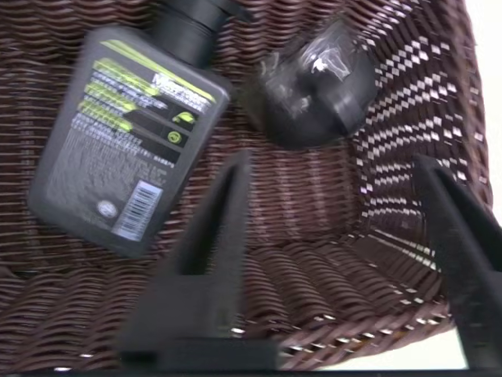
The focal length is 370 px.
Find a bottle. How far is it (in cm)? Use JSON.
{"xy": [93, 207], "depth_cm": 17.4}
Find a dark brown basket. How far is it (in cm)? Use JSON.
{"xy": [38, 292], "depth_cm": 18.8}
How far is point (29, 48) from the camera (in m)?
0.213
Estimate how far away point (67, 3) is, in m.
0.186
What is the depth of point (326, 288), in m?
0.192
